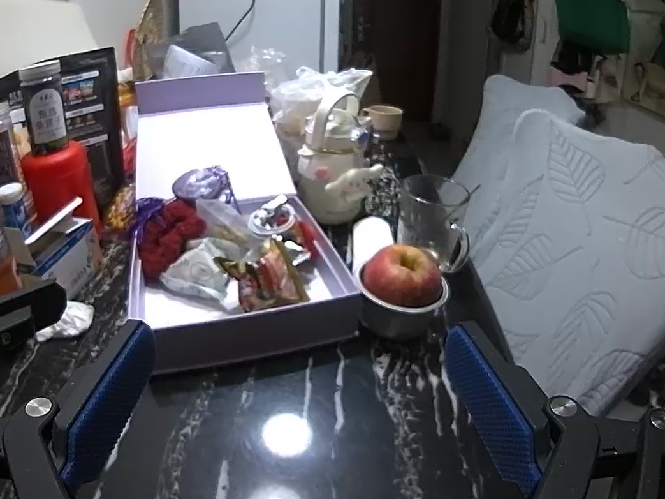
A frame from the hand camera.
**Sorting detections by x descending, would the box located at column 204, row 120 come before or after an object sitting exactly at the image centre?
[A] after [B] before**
A

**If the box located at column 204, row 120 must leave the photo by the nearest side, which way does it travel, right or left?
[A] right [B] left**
B

